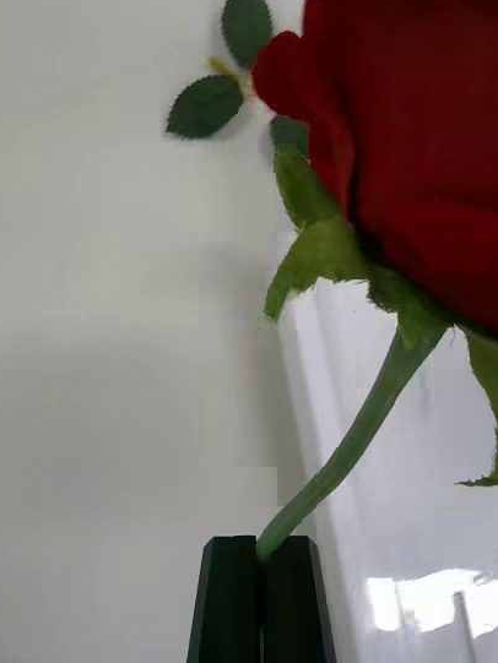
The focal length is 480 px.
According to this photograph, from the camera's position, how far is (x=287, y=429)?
0.27 metres

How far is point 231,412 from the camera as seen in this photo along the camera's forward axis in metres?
0.27

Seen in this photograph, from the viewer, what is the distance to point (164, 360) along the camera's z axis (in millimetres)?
262

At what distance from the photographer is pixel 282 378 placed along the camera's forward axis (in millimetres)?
270

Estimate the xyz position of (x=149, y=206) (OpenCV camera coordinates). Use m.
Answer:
(-0.054, -0.068, 0.260)

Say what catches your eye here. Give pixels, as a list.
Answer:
- red rose (442, 114)

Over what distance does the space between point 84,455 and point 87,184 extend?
0.14m

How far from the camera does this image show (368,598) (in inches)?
10.76

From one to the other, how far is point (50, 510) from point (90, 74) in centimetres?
23.5

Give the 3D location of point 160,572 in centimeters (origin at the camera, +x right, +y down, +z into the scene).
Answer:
(-4.8, 13.0, 26.4)

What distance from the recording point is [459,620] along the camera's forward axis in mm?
277

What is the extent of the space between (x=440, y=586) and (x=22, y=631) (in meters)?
0.23

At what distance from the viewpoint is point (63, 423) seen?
0.26 m

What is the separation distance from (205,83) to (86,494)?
0.23 meters

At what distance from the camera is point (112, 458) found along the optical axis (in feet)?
0.85
